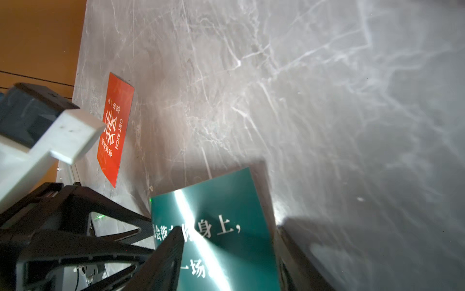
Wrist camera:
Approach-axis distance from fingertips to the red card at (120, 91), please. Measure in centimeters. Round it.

17 centimeters in the pointing direction.

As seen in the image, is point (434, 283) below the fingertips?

Yes.

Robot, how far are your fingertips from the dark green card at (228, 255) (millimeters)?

Looks like 30 millimeters.

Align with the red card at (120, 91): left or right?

left

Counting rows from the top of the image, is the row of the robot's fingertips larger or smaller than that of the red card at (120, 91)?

The row number is larger for the robot's fingertips.

